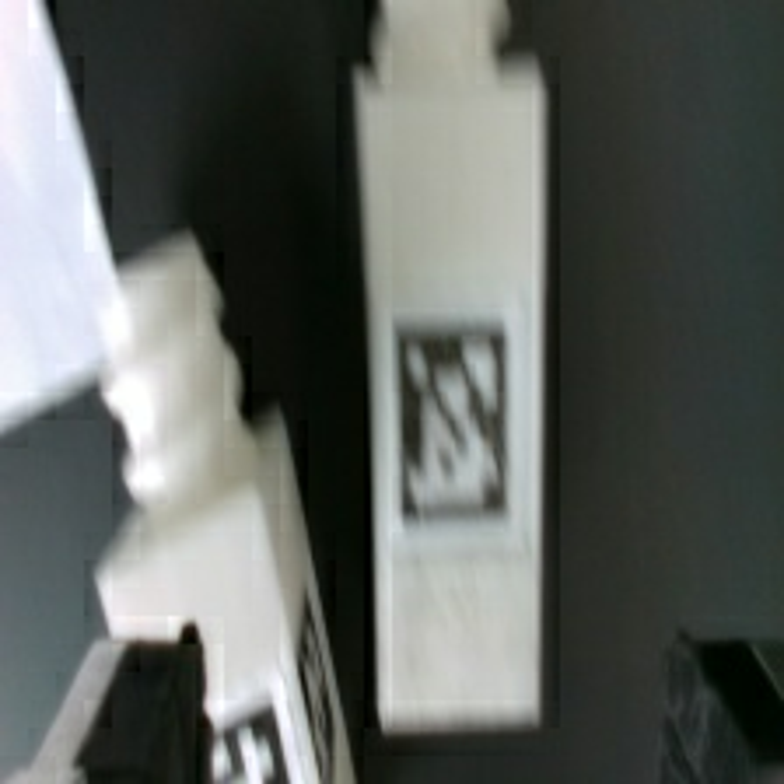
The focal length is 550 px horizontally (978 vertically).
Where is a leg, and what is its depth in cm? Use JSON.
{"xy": [456, 421], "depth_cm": 10.1}
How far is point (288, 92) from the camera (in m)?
0.119
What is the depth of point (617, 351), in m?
0.133
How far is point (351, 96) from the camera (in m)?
0.120
